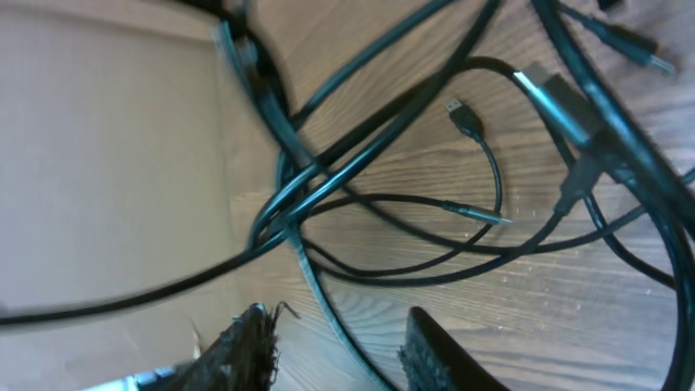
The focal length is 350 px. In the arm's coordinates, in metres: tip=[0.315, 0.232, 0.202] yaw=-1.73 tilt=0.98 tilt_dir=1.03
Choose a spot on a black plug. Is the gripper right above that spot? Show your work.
Black plug: pixel (464, 117)
Where the gripper would land: (622, 228)
Gap right in the image ≈ -0.119 m
Gap up in the image ≈ 0.076 m
Image right, in the arm's axes = (cos(yaw), sin(yaw)) = (cos(-1.73), sin(-1.73)) = (-0.159, -0.987)
Image up, in the arm's axes = (-sin(yaw), cos(yaw)) = (0.987, -0.159)
Move = gap right * image right + gap up * image up = -0.119 * (-0.159, -0.987) + 0.076 * (0.987, -0.159) = (0.094, 0.105) m
New position = tip + move = (0.315, 0.232) + (0.094, 0.105) = (0.409, 0.337) m
Length of the move = sqrt(0.094^2 + 0.105^2) = 0.141 m
Lined up (within 0.02 m)? 0.141 >= 0.02, so no
